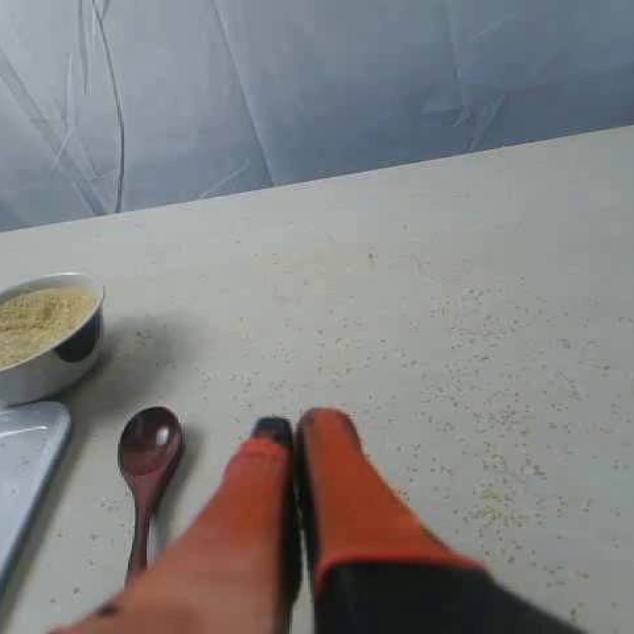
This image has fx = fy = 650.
1. What distance along the pointing axis separates the jaws from the spoon near (145,462)?
221 mm.
2. I need the distance from the fingertips to the bowl near (23,340).
394 mm.
3. Must the end effector translate rightward to align with the spoon near (145,462)? Answer yes or no.
No.
